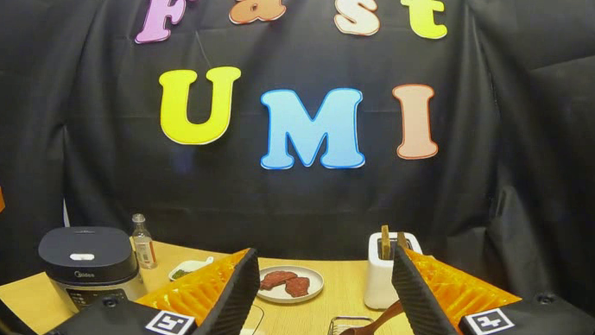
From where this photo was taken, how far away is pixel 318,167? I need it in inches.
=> Its depth is about 39.2 inches.
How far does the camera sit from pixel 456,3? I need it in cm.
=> About 98.5 centimetres from the camera.
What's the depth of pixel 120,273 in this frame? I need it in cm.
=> Estimated at 41.0 centimetres.
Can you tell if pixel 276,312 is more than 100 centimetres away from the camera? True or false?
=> False
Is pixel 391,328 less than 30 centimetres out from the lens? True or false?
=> False
